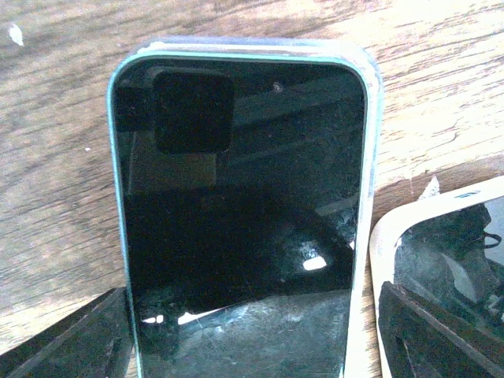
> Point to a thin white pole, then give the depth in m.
I can't tell, because I don't see any thin white pole.
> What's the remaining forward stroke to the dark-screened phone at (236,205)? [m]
Roughly 0.005 metres.
